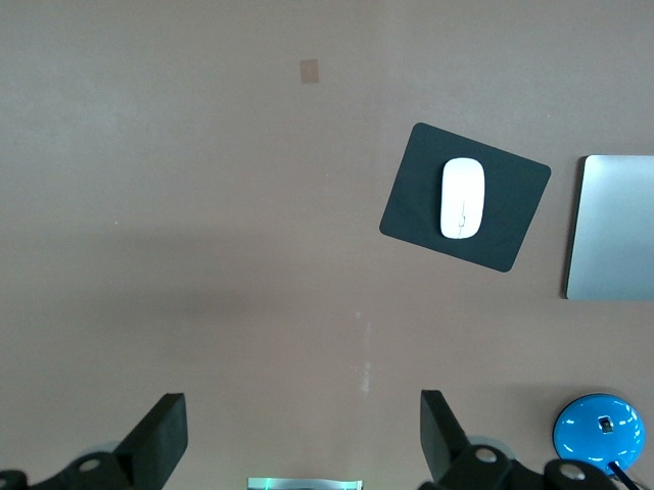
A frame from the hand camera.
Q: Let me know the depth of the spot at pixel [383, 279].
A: 23.2 inches.
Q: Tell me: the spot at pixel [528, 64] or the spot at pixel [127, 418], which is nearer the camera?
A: The spot at pixel [528, 64].
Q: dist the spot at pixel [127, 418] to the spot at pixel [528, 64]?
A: 31.6 inches.
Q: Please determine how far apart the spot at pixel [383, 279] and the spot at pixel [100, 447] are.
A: 21.4 inches.
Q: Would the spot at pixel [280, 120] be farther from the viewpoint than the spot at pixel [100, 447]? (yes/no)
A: No.
